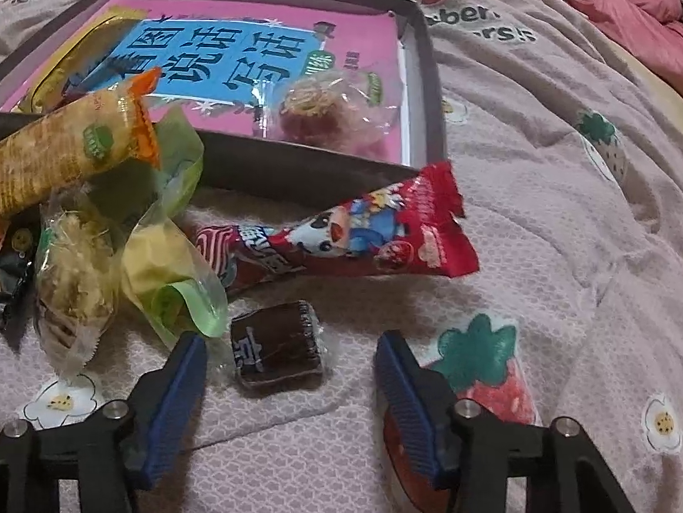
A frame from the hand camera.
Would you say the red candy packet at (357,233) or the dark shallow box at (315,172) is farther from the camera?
the dark shallow box
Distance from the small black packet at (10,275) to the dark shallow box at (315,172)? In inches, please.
approximately 5.5 in
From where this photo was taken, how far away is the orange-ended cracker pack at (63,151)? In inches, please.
approximately 4.4 in
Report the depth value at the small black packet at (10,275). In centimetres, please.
approximately 11.7 cm
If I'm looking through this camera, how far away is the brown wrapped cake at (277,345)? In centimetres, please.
approximately 11.1 cm
